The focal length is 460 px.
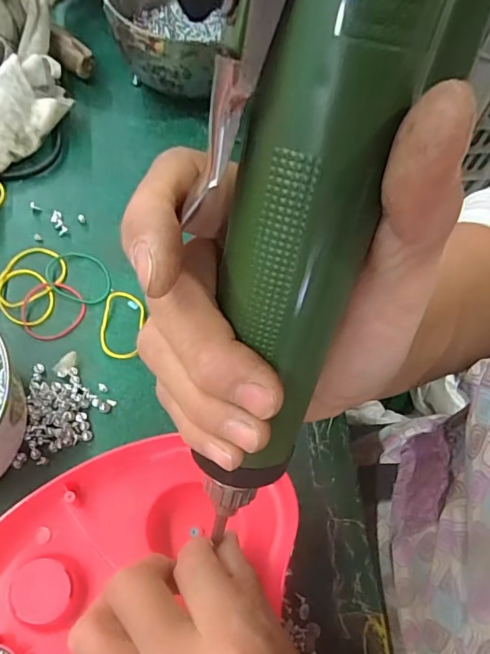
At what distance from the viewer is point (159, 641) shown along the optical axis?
143 mm

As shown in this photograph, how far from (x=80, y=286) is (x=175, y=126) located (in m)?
0.19

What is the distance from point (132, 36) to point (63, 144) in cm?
9.6

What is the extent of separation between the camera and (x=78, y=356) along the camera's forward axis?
0.33 m

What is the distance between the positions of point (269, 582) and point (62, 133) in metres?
0.41

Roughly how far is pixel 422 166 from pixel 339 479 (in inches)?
9.23

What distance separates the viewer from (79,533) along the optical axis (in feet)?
0.76

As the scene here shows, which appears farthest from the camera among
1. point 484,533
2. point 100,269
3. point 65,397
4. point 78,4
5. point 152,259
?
point 78,4

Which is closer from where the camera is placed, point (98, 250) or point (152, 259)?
point (152, 259)

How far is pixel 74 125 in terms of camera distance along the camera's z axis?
45.7 centimetres

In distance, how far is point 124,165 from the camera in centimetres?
44.5

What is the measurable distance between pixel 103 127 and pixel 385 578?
1.451 feet

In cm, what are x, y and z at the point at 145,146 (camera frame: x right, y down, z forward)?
(-9.4, -14.4, 46.0)

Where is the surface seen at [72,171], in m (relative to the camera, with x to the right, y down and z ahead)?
(-0.151, -0.118, 0.428)

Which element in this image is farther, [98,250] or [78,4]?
[78,4]

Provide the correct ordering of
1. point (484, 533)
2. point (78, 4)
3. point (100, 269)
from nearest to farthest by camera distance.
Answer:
1. point (484, 533)
2. point (100, 269)
3. point (78, 4)

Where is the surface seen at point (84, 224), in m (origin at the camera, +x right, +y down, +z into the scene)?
(-0.135, -0.072, 0.399)

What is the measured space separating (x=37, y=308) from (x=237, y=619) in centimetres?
27.9

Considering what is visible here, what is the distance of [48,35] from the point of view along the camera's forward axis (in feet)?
1.50

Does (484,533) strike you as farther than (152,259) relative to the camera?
Yes

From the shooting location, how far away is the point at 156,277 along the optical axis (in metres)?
0.12

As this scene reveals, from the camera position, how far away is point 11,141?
0.42 m

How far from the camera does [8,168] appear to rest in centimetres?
40.9
